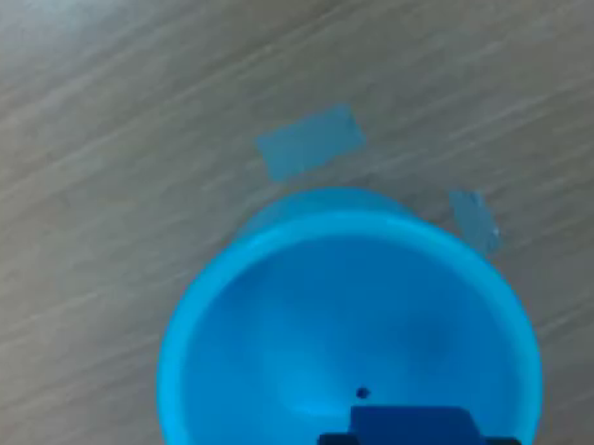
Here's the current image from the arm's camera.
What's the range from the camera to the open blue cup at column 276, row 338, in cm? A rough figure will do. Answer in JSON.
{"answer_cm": 27}
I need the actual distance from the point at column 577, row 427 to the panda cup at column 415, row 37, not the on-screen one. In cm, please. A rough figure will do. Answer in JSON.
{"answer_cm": null}
